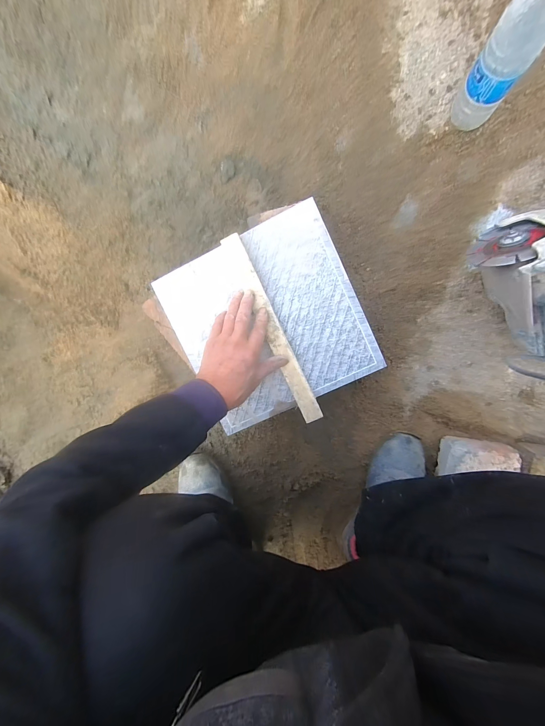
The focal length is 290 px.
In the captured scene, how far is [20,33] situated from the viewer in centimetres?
49.6

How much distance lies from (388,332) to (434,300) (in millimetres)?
95

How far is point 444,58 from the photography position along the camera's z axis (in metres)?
0.47

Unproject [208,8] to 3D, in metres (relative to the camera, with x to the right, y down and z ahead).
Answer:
(-0.106, -0.590, 0.474)

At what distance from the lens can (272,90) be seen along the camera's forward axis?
485 millimetres

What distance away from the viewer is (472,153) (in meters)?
0.48

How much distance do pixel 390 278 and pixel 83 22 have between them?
68.9cm

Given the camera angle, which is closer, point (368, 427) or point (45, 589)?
point (45, 589)

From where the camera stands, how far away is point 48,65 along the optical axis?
50.1 centimetres

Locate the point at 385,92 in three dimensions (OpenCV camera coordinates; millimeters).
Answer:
(189, -455, 479)

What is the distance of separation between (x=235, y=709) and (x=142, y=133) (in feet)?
2.41

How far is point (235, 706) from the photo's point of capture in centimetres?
15.9

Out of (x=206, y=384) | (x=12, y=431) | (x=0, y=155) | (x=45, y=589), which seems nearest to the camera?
(x=45, y=589)

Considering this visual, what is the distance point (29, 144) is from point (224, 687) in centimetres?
81.3

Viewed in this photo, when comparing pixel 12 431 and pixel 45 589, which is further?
pixel 12 431

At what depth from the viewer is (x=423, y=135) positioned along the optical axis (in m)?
0.48

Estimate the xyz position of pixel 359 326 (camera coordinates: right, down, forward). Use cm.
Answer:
(14.3, -6.1, 46.8)

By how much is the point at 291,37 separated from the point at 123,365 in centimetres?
64.4

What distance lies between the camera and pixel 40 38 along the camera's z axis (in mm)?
496

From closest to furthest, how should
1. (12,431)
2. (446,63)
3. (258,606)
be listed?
(258,606) < (446,63) < (12,431)

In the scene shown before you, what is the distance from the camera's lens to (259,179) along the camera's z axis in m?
0.51

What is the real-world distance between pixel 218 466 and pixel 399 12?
2.772 feet

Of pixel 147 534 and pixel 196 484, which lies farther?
pixel 196 484
